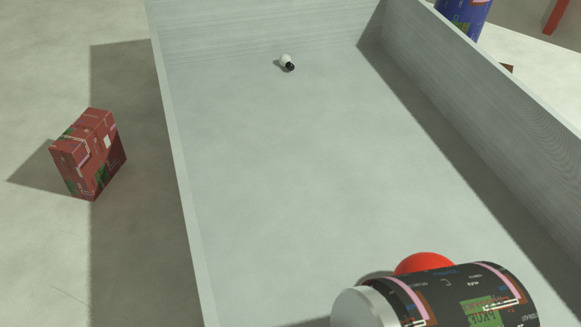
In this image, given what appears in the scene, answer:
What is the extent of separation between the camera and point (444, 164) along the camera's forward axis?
0.565 m

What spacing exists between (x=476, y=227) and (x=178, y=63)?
495 millimetres

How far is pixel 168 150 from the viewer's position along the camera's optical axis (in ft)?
1.870

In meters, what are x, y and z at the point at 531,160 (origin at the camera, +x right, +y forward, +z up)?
(0.278, 0.496, 0.003)

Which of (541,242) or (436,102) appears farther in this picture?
(436,102)

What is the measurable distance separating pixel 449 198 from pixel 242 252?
0.845ft

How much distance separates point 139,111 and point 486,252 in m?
0.492

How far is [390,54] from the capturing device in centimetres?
75.3

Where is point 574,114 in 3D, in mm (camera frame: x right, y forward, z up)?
(433, 657, 75)

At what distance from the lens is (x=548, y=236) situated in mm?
489

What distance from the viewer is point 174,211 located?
498 mm

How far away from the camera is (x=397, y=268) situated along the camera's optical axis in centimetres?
40.1

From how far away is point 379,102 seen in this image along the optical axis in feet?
2.148

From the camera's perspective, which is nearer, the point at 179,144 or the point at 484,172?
the point at 179,144

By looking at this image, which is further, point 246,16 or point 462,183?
point 246,16

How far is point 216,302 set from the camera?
0.419 metres

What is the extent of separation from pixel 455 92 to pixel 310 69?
0.234m
